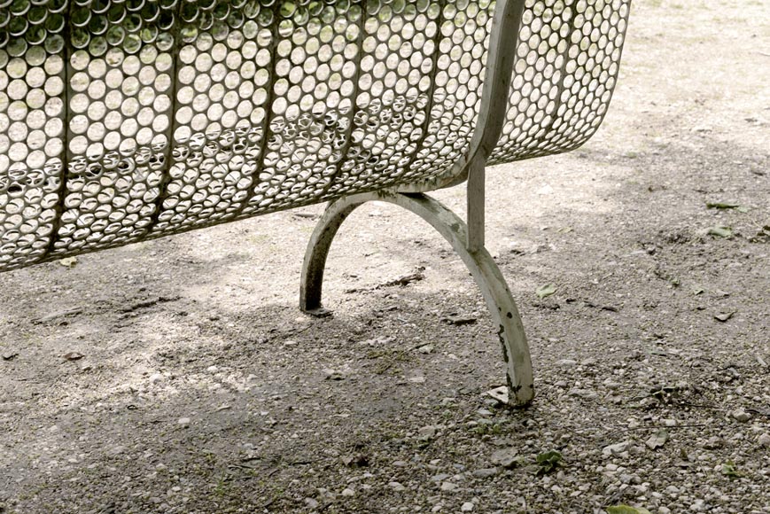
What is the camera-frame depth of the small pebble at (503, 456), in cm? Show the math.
Edge pixels: (490, 458), (518, 458)
Physical span across the line of sight ≈ 6.8 cm
Span in pixels = 518 - 490 = 28 px
Focal length ≈ 910 px
Distance from the camera = focal length * physical span / span in pixels = 910 * 6.8 / 28 = 221.0 cm
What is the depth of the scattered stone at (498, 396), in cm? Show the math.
Edge pixels: (485, 394), (509, 394)
Physical span across the line of sight ≈ 6.3 cm
Span in pixels = 509 - 485 = 24 px
Distance from the camera = focal length * physical span / span in pixels = 910 * 6.3 / 24 = 238.9 cm
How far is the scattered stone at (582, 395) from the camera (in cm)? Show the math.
Edge pixels: (568, 393), (597, 395)
Physical span across the line of sight ≈ 8.0 cm
Span in pixels = sqrt((597 - 568)^2 + (395 - 393)^2) = 29 px
Distance from the camera = focal length * physical span / span in pixels = 910 * 8.0 / 29 = 251.0 cm
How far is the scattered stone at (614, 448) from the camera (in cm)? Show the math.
Edge pixels: (602, 452), (630, 445)
Physical span across the line of sight ≈ 7.2 cm
Span in pixels = sqrt((630 - 602)^2 + (452 - 445)^2) = 29 px
Distance from the camera = focal length * physical span / span in pixels = 910 * 7.2 / 29 = 225.9 cm
